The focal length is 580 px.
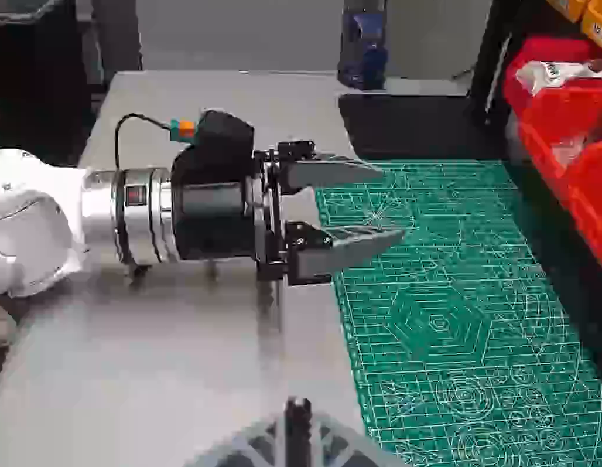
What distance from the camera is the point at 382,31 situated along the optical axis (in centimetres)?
80.5

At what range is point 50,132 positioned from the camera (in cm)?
221.1

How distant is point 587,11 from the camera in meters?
0.595

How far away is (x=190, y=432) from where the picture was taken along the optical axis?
0.394 m

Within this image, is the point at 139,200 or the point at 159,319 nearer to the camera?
the point at 139,200

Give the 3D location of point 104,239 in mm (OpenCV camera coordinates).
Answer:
(-143, 3, 410)

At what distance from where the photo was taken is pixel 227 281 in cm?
51.5

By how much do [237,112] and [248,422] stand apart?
46.8cm

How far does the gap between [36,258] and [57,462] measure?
0.494 feet

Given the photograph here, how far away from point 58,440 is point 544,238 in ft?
1.634

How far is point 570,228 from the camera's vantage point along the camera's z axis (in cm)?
60.7

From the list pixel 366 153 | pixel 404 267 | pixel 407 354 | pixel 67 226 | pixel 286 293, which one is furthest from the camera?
pixel 366 153

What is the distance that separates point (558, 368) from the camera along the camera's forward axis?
45.8 centimetres

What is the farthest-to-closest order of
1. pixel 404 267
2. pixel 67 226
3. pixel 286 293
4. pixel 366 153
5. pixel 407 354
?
pixel 366 153
pixel 404 267
pixel 286 293
pixel 407 354
pixel 67 226

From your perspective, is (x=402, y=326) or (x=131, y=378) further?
(x=402, y=326)

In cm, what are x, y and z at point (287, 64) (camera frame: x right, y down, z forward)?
(-5.9, -72.6, 245.2)

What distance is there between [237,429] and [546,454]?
0.227 m

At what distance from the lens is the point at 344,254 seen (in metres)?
0.393

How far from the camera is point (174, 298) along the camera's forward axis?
0.495 metres

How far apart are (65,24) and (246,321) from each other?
6.718 feet

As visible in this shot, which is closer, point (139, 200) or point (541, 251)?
point (139, 200)

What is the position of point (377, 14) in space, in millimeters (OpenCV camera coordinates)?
(109, -314, 817)

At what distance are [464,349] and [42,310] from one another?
1.183 feet
